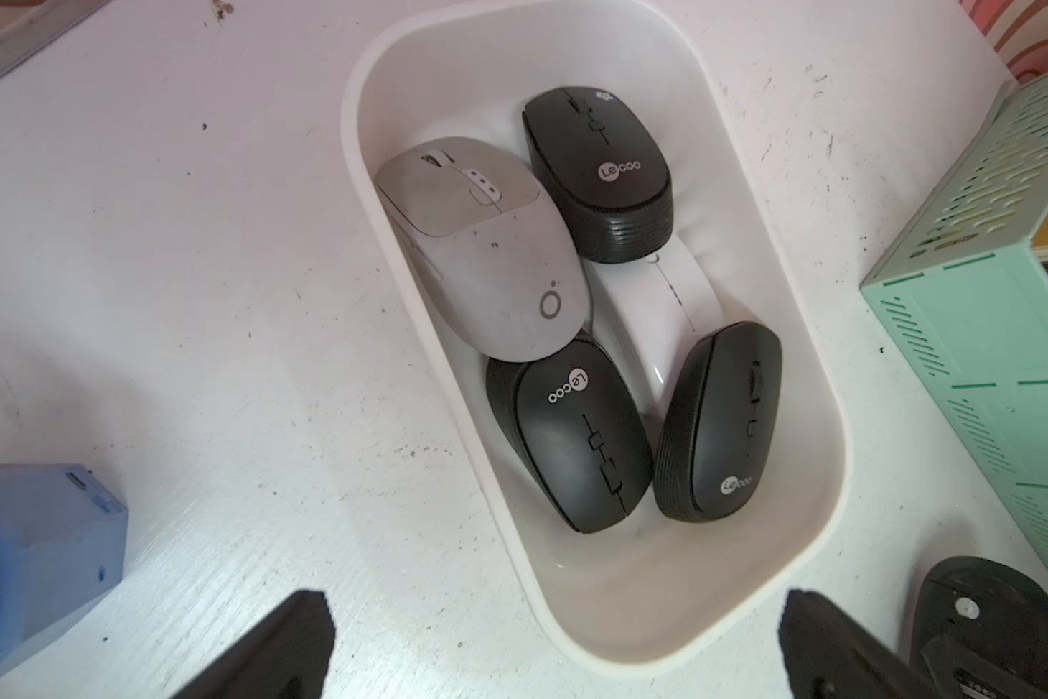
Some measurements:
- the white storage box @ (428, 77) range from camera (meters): 0.203
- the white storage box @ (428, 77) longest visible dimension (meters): 0.252
